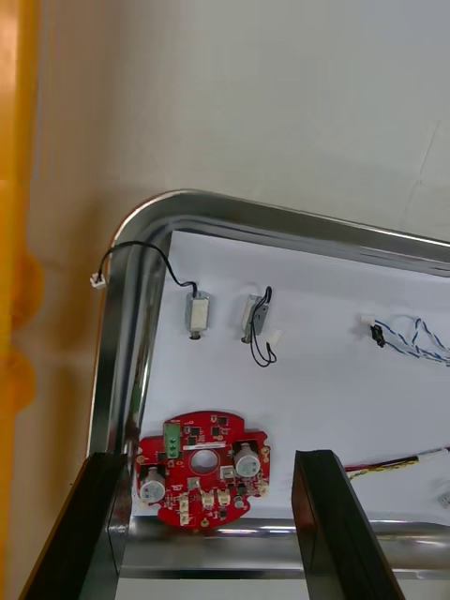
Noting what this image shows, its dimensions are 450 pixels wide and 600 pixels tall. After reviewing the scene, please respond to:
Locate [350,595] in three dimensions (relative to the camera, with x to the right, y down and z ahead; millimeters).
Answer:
(23, 53, 63)

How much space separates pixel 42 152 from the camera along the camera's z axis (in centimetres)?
18.3

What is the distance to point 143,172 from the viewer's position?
19.2 centimetres

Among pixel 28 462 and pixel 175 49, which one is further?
pixel 28 462

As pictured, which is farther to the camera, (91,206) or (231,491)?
(231,491)

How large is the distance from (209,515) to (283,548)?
0.069m

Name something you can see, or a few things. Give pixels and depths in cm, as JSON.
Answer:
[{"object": "round red board", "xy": [202, 469], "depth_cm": 25.1}]

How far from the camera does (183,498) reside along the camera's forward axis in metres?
0.251

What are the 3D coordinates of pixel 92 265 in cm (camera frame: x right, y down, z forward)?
(-6.9, -1.4, 20.5)

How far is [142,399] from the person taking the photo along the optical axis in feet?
0.766

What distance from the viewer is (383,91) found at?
7.59 inches

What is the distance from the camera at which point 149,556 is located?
0.251 metres

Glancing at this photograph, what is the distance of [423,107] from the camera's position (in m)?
0.198

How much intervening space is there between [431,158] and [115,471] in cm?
22.4

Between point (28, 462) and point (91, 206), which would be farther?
point (28, 462)

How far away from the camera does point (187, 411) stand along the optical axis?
0.242 metres

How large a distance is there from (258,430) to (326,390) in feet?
0.179

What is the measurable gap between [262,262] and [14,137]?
137 mm
